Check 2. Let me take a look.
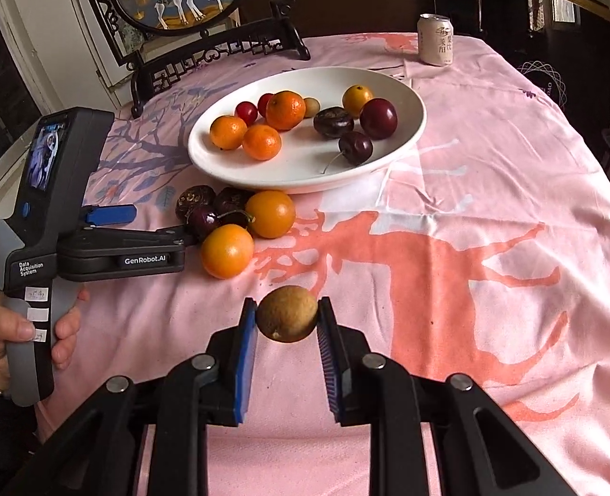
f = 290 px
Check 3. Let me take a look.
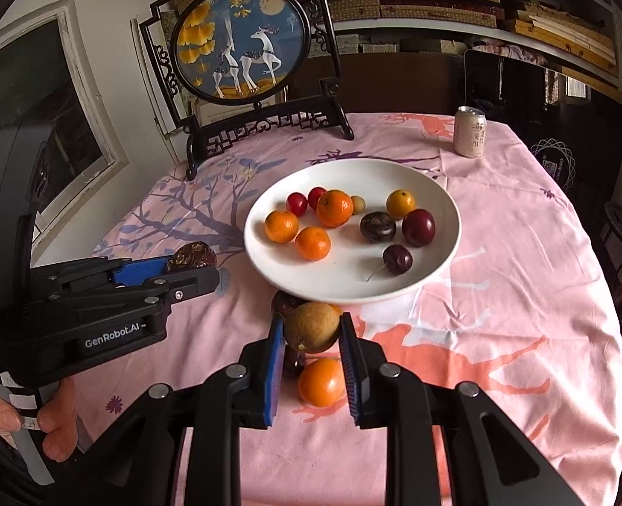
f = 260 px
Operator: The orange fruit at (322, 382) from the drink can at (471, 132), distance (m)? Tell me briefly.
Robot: I'd say 0.463 meters.
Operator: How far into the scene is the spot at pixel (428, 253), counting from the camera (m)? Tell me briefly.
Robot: It's about 0.262 meters away.
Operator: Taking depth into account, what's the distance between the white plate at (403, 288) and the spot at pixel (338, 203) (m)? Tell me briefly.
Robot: Looks like 0.131 meters.
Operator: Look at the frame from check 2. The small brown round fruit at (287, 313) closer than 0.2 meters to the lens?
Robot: Yes.
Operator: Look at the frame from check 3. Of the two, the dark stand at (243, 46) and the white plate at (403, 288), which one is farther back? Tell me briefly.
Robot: The dark stand, it's more distant.
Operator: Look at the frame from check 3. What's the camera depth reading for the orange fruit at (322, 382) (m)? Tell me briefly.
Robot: Estimated at 0.180 meters.
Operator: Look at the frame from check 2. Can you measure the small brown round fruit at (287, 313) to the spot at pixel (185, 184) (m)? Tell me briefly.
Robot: My estimate is 0.239 meters.
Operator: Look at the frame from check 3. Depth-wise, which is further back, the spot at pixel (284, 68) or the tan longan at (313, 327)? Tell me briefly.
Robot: I'd go with the spot at pixel (284, 68).
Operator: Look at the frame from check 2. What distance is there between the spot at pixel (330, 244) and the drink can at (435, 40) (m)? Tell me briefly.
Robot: approx 0.416 meters
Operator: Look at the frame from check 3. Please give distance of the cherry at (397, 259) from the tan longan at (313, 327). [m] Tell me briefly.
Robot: Around 0.161 meters.
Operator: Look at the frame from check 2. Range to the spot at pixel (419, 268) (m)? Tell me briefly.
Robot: About 0.187 meters from the camera.
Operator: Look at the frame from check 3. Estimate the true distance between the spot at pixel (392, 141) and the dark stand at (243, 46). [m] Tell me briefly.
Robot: 0.381 meters or so.
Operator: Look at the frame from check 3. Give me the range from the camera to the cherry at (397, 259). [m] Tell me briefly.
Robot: It's 0.243 meters away.
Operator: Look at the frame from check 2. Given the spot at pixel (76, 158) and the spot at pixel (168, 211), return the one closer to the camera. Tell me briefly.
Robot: The spot at pixel (76, 158) is closer to the camera.
